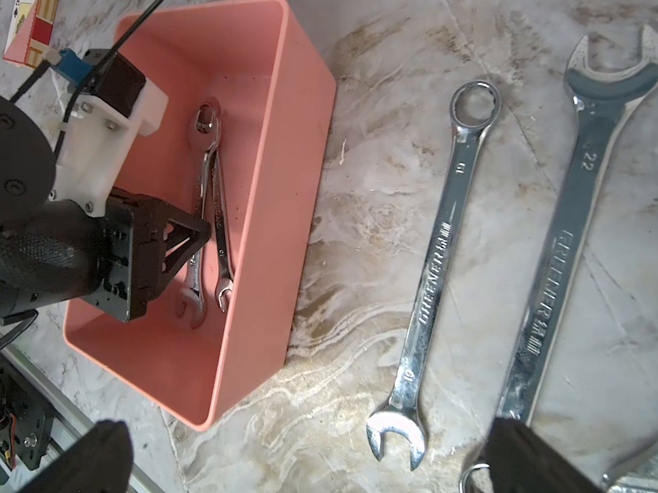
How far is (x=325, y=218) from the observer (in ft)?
0.914

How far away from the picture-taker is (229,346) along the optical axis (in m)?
0.210

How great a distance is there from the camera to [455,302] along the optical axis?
0.781ft

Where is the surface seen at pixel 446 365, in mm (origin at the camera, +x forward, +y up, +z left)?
(240, -67, -71)

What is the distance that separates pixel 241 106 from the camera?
0.312 m

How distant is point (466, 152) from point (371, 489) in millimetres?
212

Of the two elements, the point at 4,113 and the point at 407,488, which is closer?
the point at 4,113

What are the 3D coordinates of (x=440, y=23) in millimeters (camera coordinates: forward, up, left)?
(244, 137, -72)

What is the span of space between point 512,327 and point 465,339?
0.027 meters

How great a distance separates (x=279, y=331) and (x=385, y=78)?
0.594 feet

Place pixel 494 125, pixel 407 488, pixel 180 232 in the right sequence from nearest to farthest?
1. pixel 494 125
2. pixel 407 488
3. pixel 180 232

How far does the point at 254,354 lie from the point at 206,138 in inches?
6.96

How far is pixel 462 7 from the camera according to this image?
0.237 meters

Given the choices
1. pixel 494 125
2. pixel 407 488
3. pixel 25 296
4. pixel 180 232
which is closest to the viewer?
pixel 25 296

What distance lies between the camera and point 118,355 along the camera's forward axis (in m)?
0.272

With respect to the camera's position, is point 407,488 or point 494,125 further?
point 407,488

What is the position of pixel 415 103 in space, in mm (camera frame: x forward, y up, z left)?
(250, 89, -57)

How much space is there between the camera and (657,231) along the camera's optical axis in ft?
0.645

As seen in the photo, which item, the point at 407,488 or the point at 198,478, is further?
the point at 198,478

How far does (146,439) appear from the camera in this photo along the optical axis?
35.4 centimetres

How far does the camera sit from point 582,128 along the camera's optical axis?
8.18 inches

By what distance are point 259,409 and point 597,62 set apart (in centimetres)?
30.5

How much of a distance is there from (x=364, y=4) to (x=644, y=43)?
0.167 meters
